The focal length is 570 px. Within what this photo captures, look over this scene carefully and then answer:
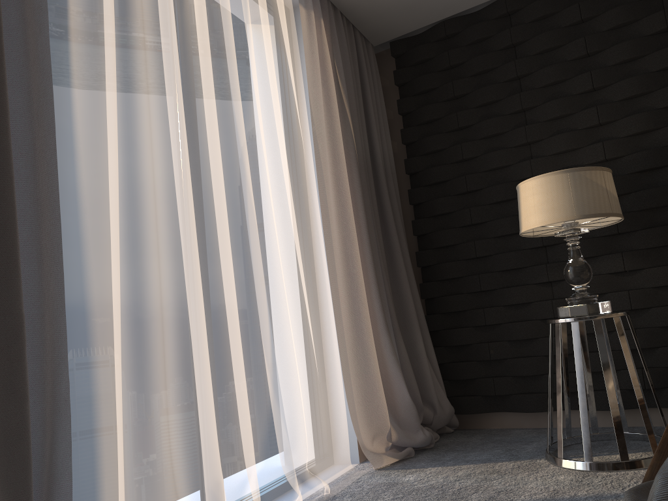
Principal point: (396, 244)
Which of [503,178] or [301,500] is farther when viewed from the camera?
[503,178]

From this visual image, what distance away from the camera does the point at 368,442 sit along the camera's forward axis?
279cm

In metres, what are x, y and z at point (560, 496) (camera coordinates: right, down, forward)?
(0.58, 0.89, 2.02)

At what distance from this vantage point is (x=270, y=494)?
2111 millimetres

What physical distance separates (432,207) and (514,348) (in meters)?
0.97

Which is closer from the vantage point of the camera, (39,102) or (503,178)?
(39,102)

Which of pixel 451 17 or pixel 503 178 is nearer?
pixel 503 178

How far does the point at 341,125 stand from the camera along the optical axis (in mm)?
3058

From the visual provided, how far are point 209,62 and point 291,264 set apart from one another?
0.87 meters

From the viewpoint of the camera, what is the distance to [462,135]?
3.51 metres

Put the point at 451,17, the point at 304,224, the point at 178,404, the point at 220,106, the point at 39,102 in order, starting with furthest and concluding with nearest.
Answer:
the point at 451,17 > the point at 304,224 > the point at 220,106 > the point at 178,404 > the point at 39,102

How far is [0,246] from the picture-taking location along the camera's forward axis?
113 cm

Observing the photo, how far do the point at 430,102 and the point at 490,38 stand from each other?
0.52m

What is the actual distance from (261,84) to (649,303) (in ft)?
7.06

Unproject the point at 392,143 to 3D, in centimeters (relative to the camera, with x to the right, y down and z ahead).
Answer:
(-3, -67, 381)

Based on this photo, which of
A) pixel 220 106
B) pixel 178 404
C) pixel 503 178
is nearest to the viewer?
pixel 178 404

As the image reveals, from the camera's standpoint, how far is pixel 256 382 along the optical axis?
2.10 meters

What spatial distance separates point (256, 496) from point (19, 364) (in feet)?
3.56

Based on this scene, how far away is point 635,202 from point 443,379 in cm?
149

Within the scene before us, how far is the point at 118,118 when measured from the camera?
1.73m

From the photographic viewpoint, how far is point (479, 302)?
3.39 meters

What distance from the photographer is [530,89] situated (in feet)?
10.8

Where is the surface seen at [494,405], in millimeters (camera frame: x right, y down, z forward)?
(561, 925, 3304)
